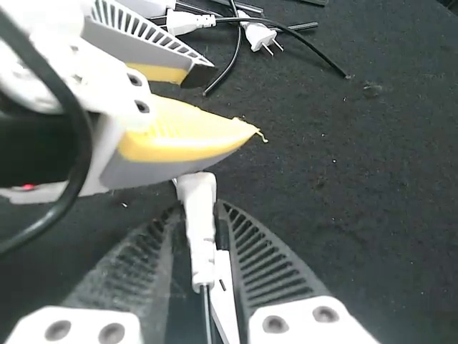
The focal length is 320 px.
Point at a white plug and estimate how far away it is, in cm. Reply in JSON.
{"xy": [197, 197], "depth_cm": 11.3}
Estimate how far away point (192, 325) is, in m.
0.176
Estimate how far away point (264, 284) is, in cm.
8.5
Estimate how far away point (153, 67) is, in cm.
13.2
